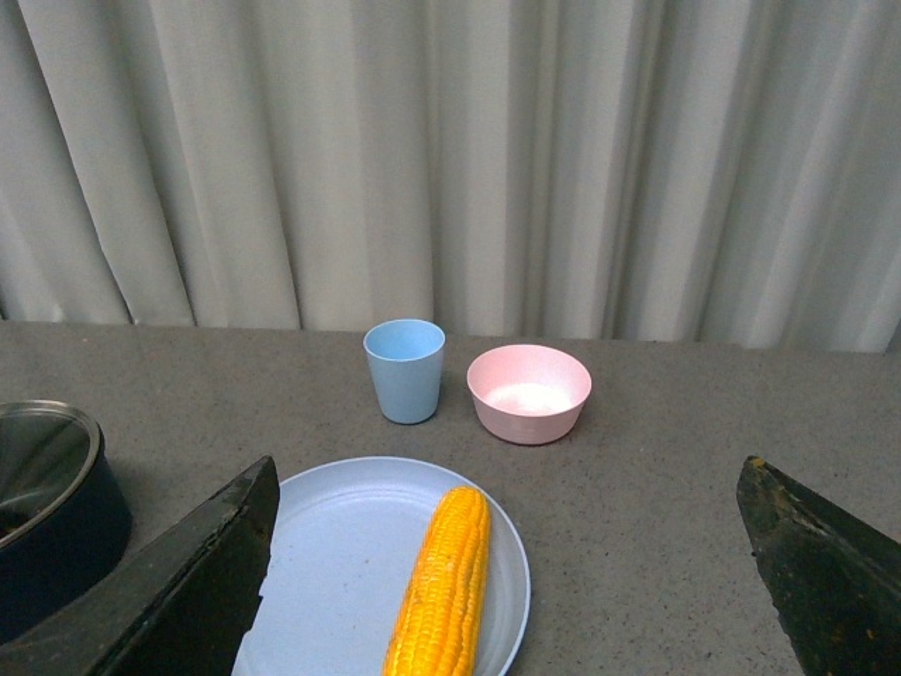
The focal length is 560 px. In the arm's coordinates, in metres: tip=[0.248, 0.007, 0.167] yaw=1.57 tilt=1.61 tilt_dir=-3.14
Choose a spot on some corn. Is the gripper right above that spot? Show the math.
Corn: at (439, 618)
Spot straight below the gripper: below the image
Offset right in the image: about -0.022 m
Offset up in the image: about 0.132 m
Image right, in the arm's axes = (cos(yaw), sin(yaw)) = (cos(1.57), sin(1.57)) = (0.001, 1.000)
Image up, in the arm's axes = (-sin(yaw), cos(yaw)) = (-1.000, 0.001)
Move = offset right * image right + offset up * image up = -0.022 * (0.001, 1.000) + 0.132 * (-1.000, 0.001) = (-0.132, -0.022) m
Goal = tip + move = (0.248, 0.007) + (-0.132, -0.022) = (0.116, -0.015) m
Length of the move = sqrt((-0.132)^2 + (-0.022)^2) = 0.134 m
Lined up (within 0.02 m)? 0.134 >= 0.02, so no
